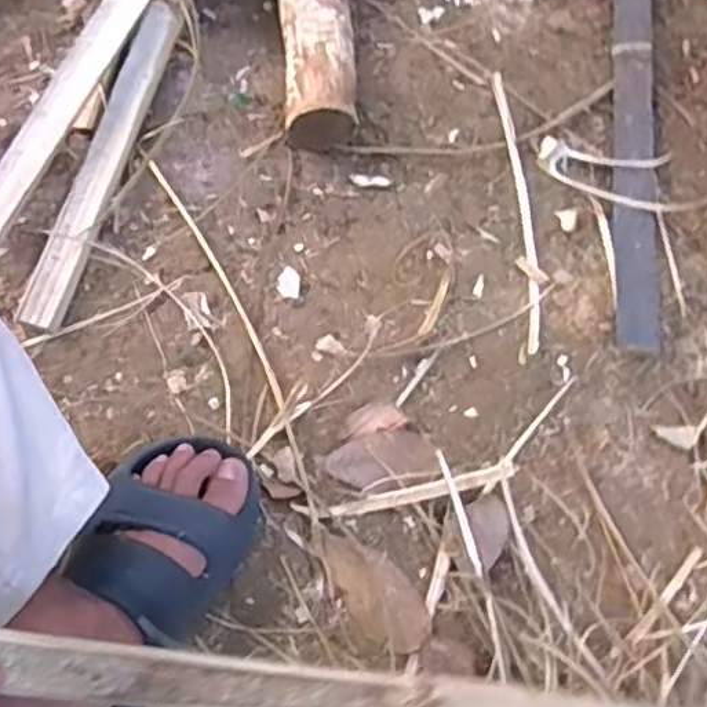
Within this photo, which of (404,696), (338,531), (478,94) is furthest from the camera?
(478,94)

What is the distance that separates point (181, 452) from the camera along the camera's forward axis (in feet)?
1.871

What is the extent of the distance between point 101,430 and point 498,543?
318 millimetres

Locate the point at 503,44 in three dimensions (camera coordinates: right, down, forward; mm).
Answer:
(135, -283, 806)

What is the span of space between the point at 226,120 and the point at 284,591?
0.422 m

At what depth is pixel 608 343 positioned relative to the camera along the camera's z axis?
0.692m

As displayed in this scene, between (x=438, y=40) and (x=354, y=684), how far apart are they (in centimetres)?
61.7

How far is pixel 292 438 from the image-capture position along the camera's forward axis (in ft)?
2.050

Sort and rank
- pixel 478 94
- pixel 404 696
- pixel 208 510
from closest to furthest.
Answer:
pixel 404 696 → pixel 208 510 → pixel 478 94

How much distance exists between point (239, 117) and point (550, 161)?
282mm

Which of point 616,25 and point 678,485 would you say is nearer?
point 678,485

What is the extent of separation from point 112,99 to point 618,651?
60.4 cm

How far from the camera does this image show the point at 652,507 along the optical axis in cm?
64.2

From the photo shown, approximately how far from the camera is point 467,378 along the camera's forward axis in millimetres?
667

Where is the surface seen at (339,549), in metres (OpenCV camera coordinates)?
(-0.012, 0.151, 0.593)

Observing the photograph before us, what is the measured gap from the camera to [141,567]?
48.2 centimetres

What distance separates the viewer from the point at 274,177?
72.2cm

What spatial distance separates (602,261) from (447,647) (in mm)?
362

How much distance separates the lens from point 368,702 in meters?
0.403

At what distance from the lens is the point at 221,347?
650mm

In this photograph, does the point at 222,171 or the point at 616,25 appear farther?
the point at 616,25

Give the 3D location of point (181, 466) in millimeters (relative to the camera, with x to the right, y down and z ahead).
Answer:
(-127, 84, 562)

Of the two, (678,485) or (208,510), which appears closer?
(208,510)
